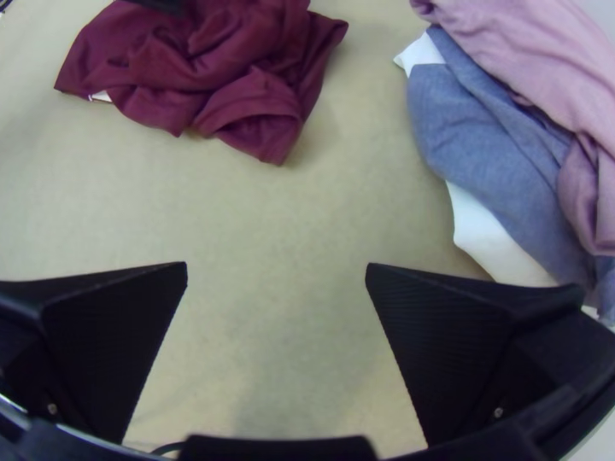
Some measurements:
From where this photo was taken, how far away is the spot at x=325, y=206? Somewhere near 23.2 cm.
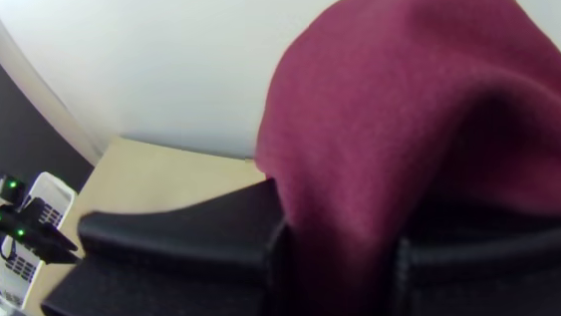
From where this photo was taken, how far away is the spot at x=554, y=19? Somewhere near 27.0 cm.
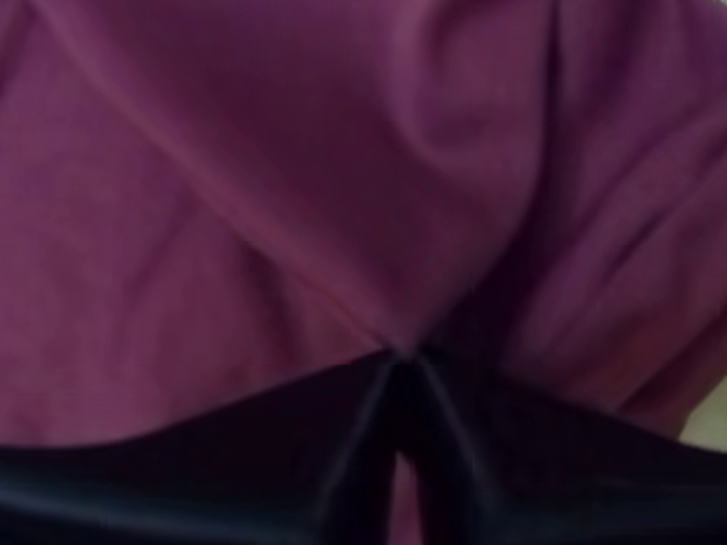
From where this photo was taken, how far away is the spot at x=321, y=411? Somewhere near 7.3 cm.
